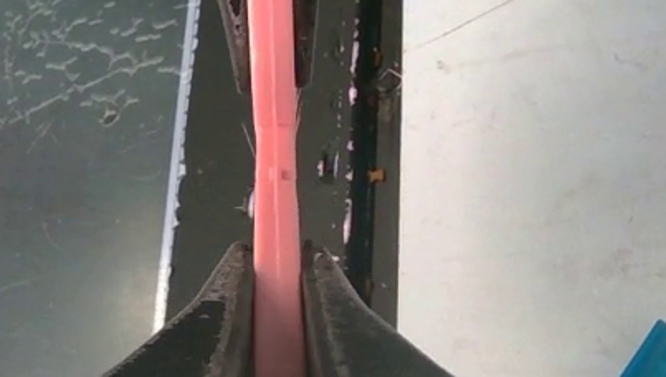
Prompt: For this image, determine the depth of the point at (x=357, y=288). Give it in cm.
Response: 38.6 centimetres

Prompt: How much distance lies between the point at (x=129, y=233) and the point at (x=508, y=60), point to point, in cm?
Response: 25.7 centimetres

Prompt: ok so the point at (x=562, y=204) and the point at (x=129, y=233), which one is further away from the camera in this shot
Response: The point at (x=129, y=233)

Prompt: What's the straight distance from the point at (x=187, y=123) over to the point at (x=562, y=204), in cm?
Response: 23.6 centimetres

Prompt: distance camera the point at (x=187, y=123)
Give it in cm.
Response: 45.7 centimetres

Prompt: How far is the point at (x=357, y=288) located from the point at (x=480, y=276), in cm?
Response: 6.7 centimetres

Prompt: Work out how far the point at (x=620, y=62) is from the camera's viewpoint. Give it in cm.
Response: 35.2 centimetres

